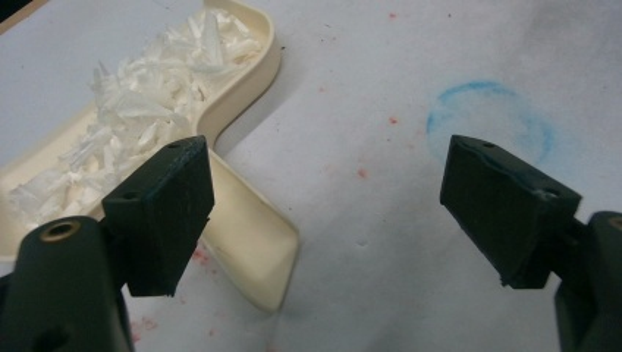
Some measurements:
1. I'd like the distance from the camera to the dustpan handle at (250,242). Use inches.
5.2 in.
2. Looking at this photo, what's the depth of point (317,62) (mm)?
173 mm.
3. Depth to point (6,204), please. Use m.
0.182 m.
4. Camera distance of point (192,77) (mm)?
161 mm.
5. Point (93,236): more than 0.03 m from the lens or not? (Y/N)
Y.
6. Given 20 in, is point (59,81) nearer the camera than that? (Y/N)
Y.
